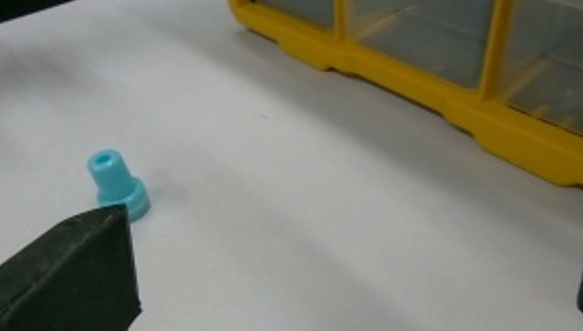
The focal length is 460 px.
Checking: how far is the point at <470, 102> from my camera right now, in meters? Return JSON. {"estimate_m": 0.261}
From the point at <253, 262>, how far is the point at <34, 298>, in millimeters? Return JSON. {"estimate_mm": 162}
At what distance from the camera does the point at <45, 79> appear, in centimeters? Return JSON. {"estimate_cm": 40.4}
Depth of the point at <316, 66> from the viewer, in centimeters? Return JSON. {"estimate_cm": 35.7}
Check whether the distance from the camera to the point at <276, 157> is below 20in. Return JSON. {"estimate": true}
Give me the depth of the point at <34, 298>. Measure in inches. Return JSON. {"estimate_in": 2.5}
